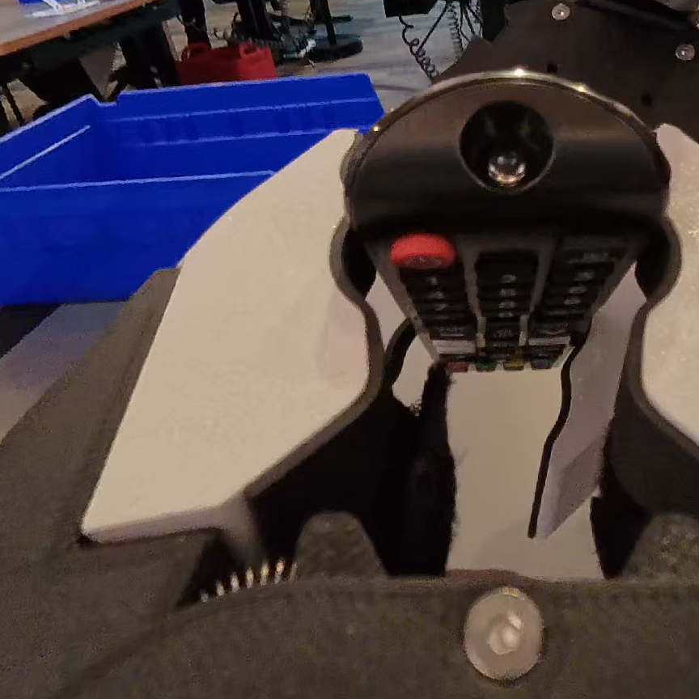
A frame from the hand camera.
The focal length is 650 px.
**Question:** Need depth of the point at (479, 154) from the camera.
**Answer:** 8.1 cm, roughly.

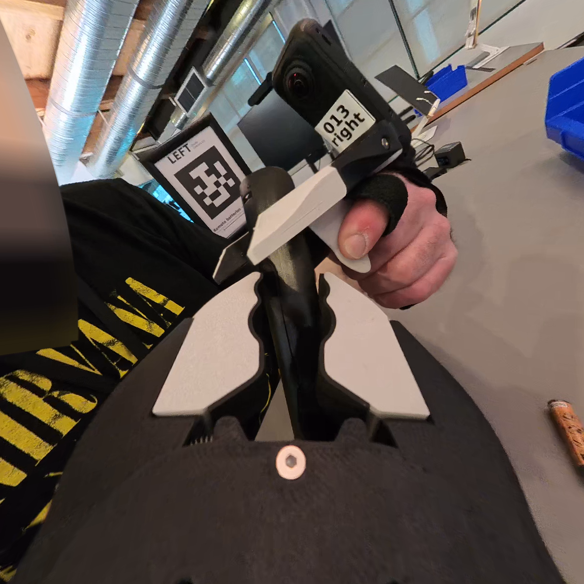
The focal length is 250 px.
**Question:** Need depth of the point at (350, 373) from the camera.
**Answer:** 7.3 cm, roughly.

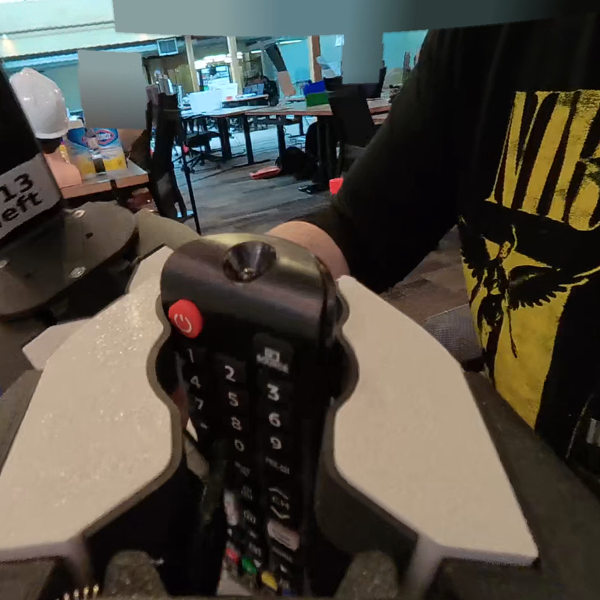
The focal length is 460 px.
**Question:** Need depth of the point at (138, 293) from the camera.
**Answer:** 11.2 cm, roughly.

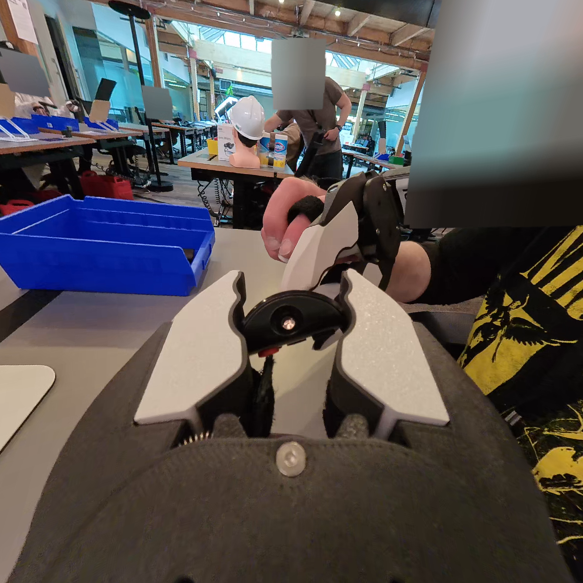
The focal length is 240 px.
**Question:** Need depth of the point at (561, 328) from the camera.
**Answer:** 23.1 cm, roughly.

